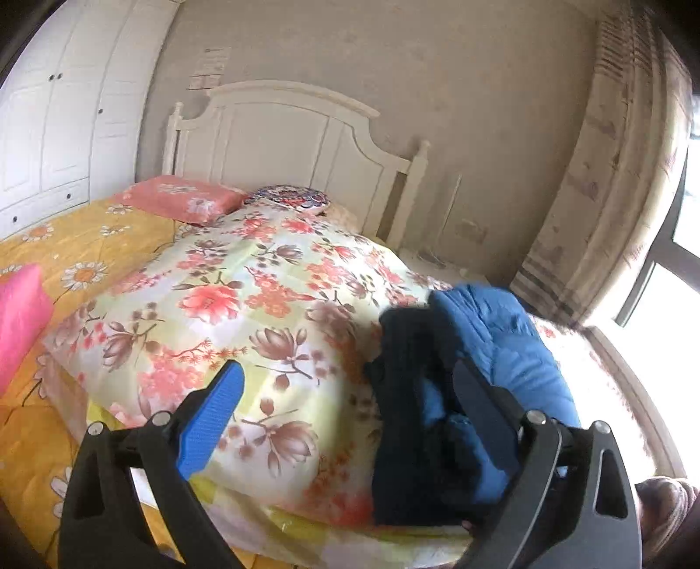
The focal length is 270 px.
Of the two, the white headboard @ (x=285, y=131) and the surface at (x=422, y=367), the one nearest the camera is the surface at (x=422, y=367).
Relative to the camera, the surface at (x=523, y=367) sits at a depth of 24.4 cm.
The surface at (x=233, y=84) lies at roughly 108.6 cm from the camera.
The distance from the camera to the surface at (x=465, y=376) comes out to 10.0 cm.
